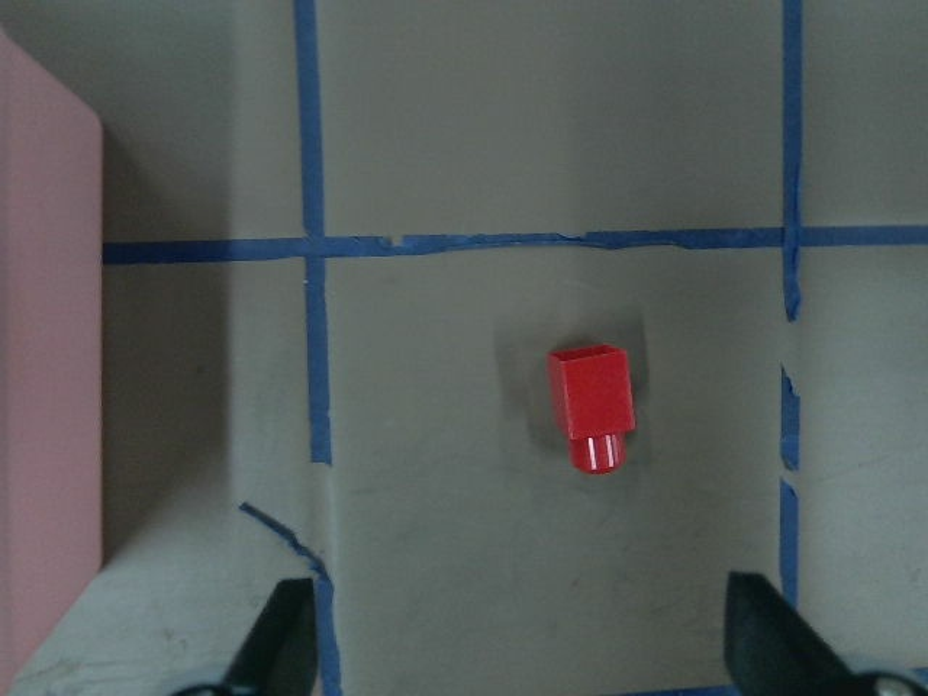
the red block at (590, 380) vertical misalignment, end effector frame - 1 inch up.
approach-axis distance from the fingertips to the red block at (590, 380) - 6 inches.
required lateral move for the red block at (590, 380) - Right.
